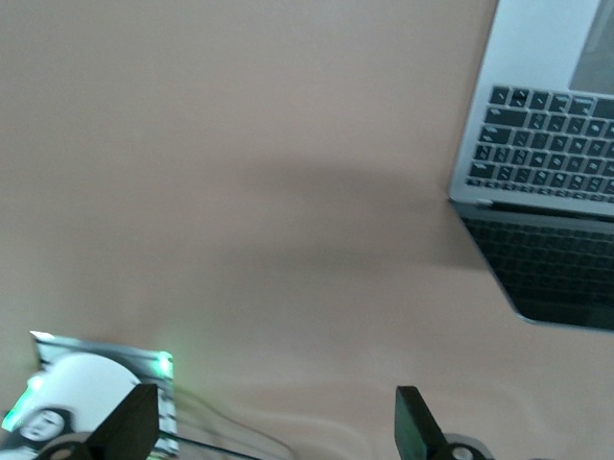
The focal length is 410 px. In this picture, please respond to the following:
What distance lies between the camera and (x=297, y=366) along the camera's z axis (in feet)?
1.792

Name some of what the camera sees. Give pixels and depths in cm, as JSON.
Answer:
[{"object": "laptop", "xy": [551, 143], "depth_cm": 40.6}]

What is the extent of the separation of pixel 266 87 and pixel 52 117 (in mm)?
232

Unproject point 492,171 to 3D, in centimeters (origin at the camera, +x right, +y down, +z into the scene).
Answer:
(19.2, -6.1, 42.1)

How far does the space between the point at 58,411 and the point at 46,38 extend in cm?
42.0

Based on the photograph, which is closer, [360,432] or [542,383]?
[542,383]

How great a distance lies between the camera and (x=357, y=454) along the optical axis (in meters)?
0.611

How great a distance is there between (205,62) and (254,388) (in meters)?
0.426

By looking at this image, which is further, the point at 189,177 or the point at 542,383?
the point at 542,383

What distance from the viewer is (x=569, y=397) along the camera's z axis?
21.46 inches

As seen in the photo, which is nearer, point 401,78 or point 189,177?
point 401,78

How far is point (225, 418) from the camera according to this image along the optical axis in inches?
23.47

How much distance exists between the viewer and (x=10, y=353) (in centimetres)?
56.9

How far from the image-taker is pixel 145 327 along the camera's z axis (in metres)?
0.534

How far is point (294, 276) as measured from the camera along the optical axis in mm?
490

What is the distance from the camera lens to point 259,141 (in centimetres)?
42.6

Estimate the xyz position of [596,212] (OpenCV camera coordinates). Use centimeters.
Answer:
(31.1, -1.9, 43.4)

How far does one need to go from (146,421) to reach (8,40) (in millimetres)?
434
